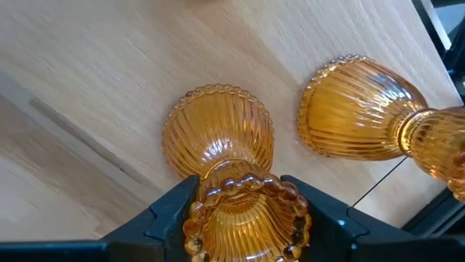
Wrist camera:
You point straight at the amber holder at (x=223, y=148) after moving 0.9 cm to the left and 1.0 cm up.
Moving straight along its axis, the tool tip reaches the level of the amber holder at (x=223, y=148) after 1.6 cm.
